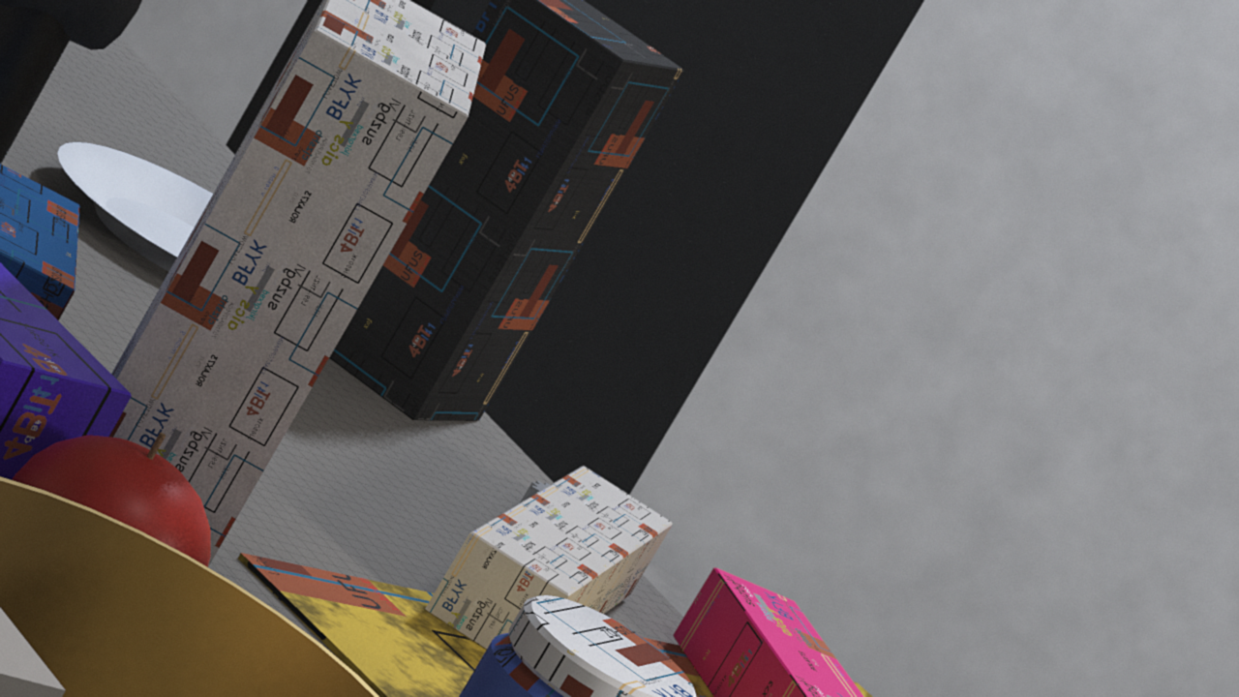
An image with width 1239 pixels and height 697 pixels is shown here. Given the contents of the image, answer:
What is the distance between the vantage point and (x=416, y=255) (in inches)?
92.80

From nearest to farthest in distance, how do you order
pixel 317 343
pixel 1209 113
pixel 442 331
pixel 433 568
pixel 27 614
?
pixel 27 614, pixel 317 343, pixel 433 568, pixel 442 331, pixel 1209 113

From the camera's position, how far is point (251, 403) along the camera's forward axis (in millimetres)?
1915

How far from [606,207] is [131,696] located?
198.3cm

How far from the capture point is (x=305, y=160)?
189.2 cm

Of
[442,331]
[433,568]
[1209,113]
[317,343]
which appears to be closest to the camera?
[317,343]

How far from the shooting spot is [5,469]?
1861 mm

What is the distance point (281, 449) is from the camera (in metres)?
2.20

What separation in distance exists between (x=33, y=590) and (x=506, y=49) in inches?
30.39

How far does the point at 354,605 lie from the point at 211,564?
0.07 metres

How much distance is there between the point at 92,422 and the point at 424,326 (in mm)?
492

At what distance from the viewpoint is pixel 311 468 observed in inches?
86.70

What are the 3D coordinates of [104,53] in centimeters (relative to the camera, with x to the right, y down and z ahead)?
(-27.2, -15.5, 268.0)

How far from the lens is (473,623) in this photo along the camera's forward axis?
82.28 inches

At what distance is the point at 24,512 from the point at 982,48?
3.15 meters

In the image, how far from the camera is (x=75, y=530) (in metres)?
1.61

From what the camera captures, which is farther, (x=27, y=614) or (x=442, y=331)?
(x=442, y=331)

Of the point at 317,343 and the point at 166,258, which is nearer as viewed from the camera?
the point at 317,343

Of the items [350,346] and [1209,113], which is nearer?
[350,346]

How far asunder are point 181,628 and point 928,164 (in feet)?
10.27

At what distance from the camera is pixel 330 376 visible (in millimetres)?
2351

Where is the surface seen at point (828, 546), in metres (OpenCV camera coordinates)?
(0.196, 0.186, 4.776)

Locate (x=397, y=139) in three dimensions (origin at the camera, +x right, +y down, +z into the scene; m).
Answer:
(-0.083, -0.078, 1.889)
